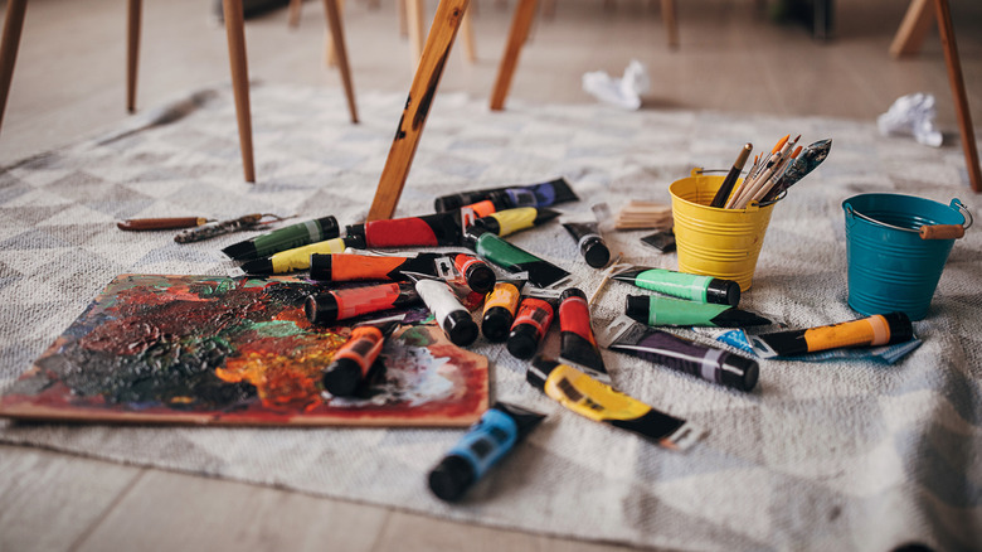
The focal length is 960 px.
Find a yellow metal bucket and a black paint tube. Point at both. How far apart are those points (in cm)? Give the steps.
Yellow metal bucket: pixel (716, 231), depth ≈ 99.6 cm
Black paint tube: pixel (682, 354), depth ≈ 89.1 cm
Gap in the image plane ≈ 13.2 cm
Depth gap = 99.6 - 89.1 = 10.5 cm
Straight-line distance = sqrt(gap in the image plane^2 + depth gap^2) = sqrt(13.2^2 + 10.5^2) = 16.9 cm
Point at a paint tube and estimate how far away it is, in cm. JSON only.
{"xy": [608, 405], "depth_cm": 84.3}
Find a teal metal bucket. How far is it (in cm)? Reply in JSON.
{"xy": [897, 251], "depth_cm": 93.7}
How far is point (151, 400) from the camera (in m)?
0.831
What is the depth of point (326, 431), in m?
0.816
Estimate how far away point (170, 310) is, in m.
0.957
